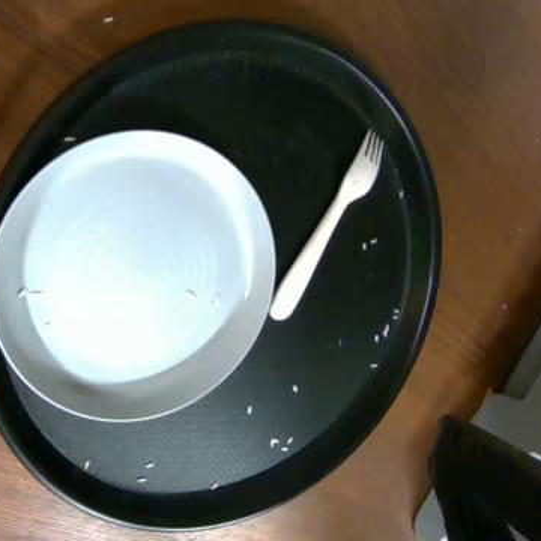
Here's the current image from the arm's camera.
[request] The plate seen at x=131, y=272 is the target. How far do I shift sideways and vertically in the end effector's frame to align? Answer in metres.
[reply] left by 0.045; down by 0.070
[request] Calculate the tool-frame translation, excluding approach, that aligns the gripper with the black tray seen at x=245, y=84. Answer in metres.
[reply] right by 0.030; up by 0.041
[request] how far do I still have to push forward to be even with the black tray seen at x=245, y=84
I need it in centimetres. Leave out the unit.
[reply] 27.6
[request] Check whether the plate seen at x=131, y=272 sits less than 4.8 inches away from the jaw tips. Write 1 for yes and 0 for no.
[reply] 0
